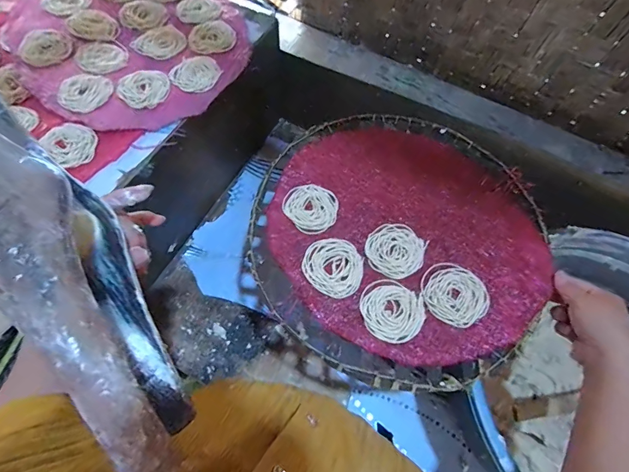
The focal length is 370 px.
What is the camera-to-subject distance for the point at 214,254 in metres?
0.691

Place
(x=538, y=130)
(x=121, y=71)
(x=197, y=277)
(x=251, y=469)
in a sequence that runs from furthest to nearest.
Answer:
(x=538, y=130)
(x=197, y=277)
(x=121, y=71)
(x=251, y=469)

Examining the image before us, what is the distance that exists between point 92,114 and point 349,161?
0.364 m

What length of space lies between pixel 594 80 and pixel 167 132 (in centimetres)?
72.4

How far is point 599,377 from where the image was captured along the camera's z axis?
0.367m

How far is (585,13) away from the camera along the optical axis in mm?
572

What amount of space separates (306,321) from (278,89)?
18.81 inches

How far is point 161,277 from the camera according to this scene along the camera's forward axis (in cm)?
66.3

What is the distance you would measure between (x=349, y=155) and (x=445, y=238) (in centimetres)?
18.2

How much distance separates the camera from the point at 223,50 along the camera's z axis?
57.7cm

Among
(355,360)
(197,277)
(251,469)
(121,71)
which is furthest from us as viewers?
(197,277)

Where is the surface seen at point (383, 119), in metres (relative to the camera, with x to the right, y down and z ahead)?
(0.109, -0.183, 0.578)

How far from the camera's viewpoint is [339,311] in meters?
0.446

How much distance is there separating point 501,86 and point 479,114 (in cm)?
6.3

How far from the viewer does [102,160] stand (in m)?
0.479

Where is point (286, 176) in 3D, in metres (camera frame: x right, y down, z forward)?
(-0.039, -0.086, 0.523)

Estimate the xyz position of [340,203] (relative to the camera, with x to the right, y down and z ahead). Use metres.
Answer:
(0.036, -0.046, 0.512)

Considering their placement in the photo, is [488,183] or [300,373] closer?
[488,183]

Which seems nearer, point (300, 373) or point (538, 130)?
point (300, 373)

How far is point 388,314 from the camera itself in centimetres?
44.4

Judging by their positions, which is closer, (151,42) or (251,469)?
(251,469)

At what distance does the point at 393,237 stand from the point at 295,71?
40.7 centimetres

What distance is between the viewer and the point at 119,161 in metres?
0.480
